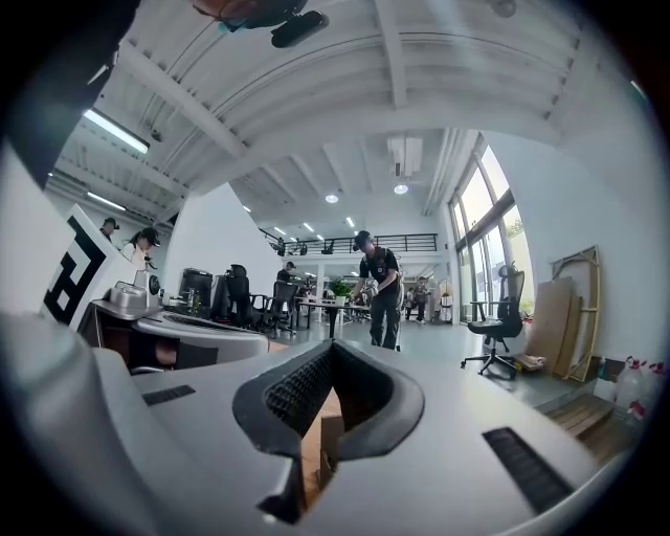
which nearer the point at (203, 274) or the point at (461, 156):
point at (203, 274)
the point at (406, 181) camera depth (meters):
4.93
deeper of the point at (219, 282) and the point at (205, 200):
point at (219, 282)
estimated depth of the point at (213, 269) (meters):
2.95
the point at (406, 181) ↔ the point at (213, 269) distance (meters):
6.33
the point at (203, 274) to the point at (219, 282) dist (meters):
0.59
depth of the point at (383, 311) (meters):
1.85
